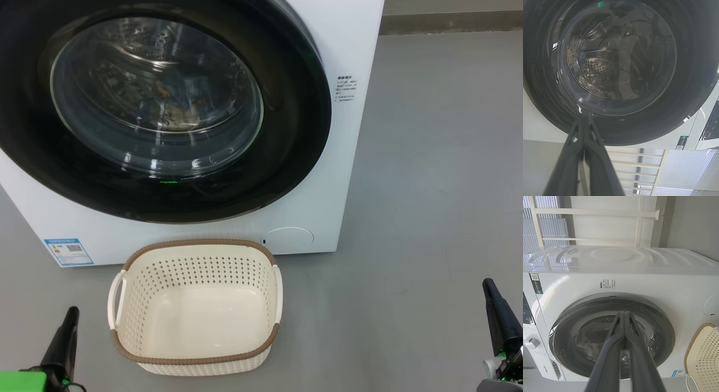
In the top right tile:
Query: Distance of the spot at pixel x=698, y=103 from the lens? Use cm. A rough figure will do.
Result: 38 cm
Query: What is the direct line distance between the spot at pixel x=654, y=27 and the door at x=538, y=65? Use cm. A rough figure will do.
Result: 27 cm
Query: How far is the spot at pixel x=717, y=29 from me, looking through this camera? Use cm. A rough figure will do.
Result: 29 cm
